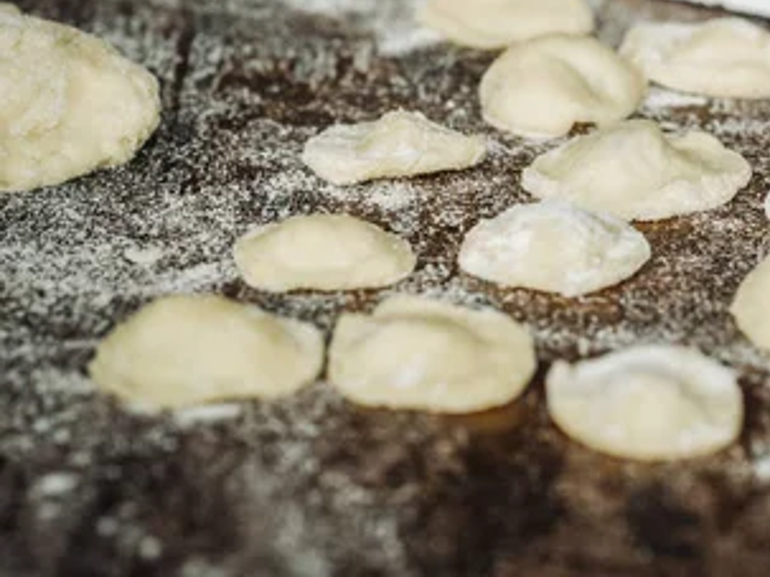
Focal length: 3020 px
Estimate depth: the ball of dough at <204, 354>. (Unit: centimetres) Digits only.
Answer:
32.8
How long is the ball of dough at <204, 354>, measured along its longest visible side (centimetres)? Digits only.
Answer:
2.5
